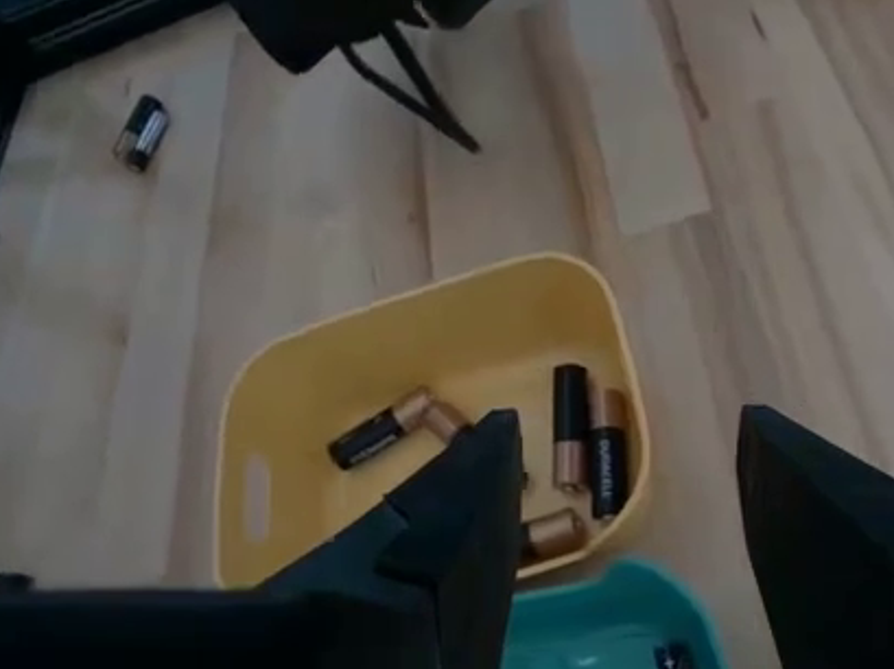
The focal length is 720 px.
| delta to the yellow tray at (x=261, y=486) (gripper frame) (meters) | left by 0.122; down by 0.102; forward by 0.135 |
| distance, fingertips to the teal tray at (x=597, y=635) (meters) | 0.163 |
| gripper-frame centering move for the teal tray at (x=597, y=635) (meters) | right by 0.005; down by 0.134 |
